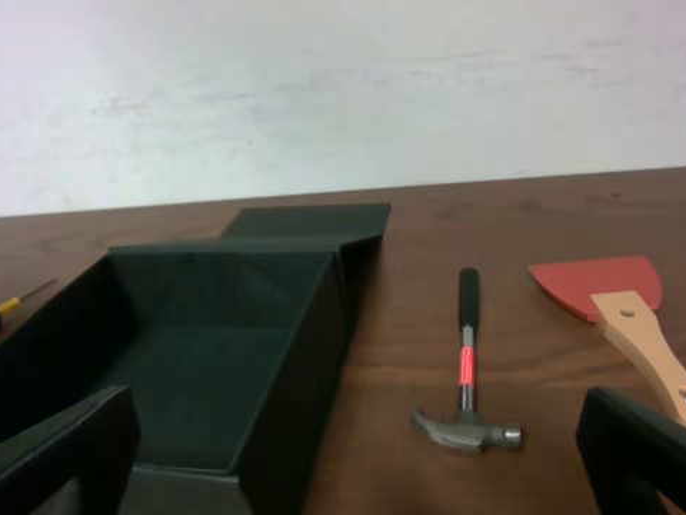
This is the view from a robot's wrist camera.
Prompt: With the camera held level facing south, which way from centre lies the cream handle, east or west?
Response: west

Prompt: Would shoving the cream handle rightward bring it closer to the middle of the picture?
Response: no

